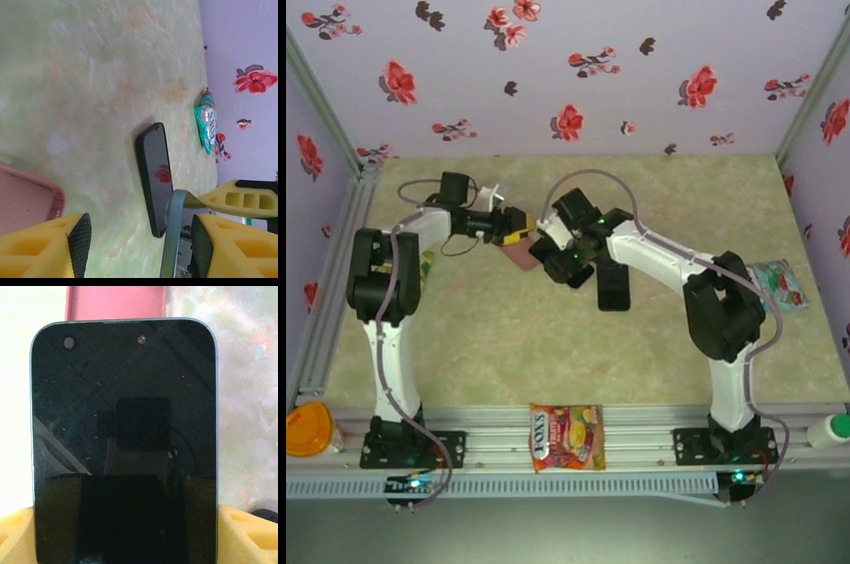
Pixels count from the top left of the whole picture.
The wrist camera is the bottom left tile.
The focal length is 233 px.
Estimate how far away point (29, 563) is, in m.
0.080
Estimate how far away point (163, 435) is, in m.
0.085
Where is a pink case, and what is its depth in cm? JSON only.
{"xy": [116, 302], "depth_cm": 18.2}
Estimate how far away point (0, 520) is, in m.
0.081
